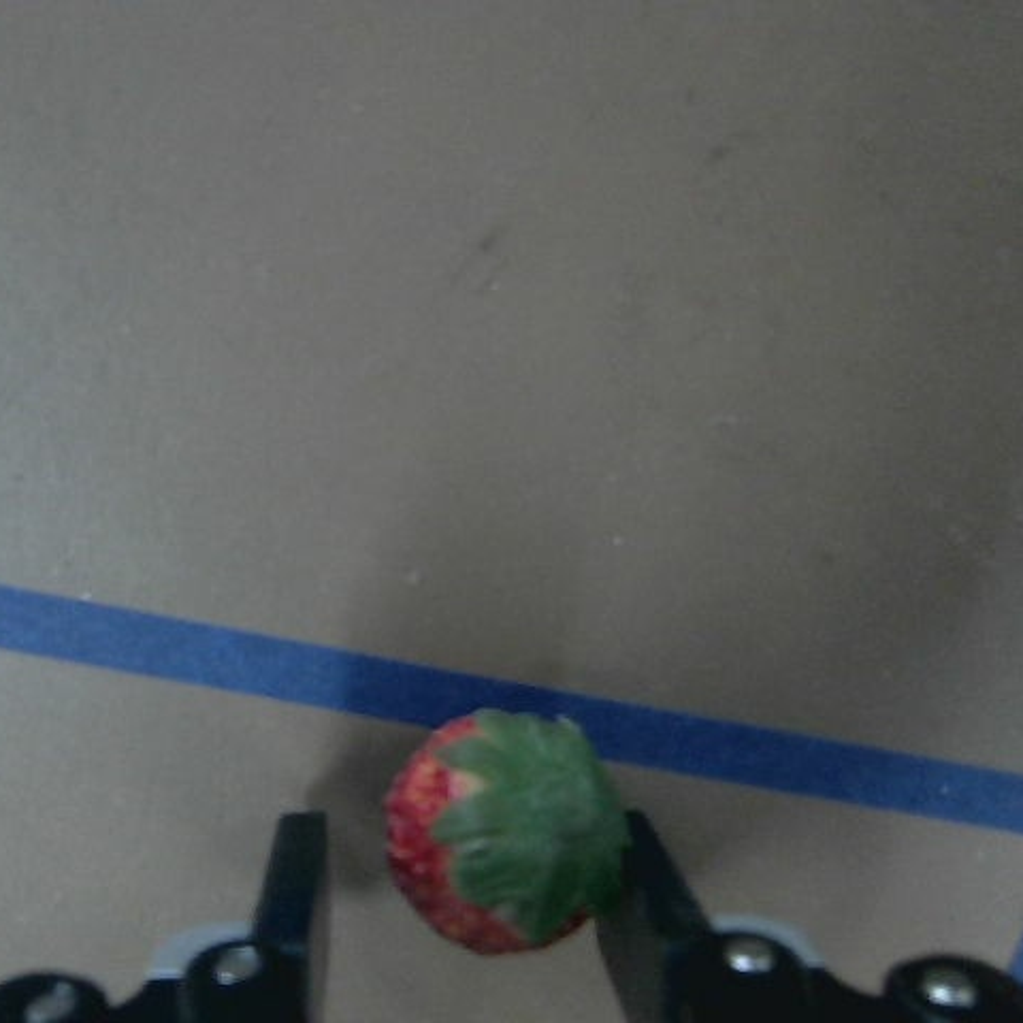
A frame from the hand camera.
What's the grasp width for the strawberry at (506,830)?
around 0.031 metres
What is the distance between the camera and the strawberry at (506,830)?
around 0.122 metres
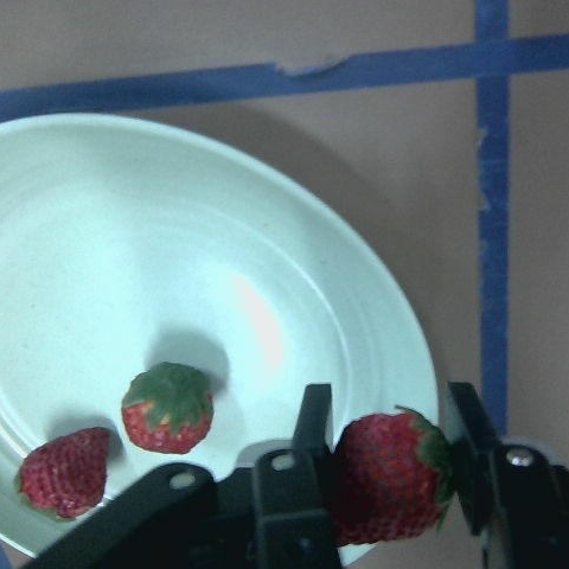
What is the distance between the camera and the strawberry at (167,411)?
around 0.199 metres
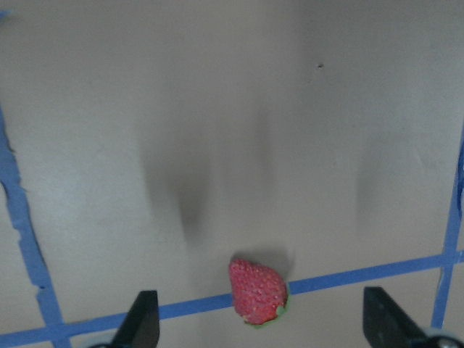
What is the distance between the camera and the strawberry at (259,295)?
around 0.178 metres
